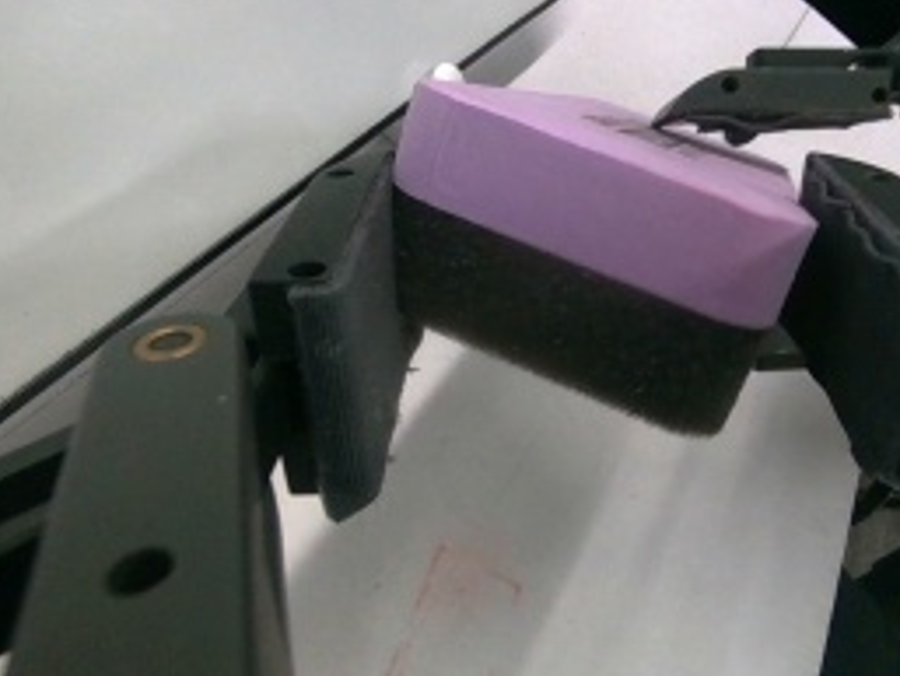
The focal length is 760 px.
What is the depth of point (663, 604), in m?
0.209
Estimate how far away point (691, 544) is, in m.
0.224
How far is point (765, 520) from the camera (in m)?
0.244
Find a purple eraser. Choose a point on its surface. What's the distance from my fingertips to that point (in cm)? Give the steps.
Where the fingertips would meet: pixel (587, 251), depth ≈ 10.8 cm
Purple eraser: pixel (670, 211), depth ≈ 8.9 cm
Forward = object depth - fingertip depth = 8.9 - 10.8 = -1.9 cm
Right of the fingertips ≈ 0.9 cm
Down from the fingertips ≈ -0.4 cm
Distance = √(forward² + right² + down²) = √((-1.9)² + 0.9² + (-0.4)²) = 2.1 cm
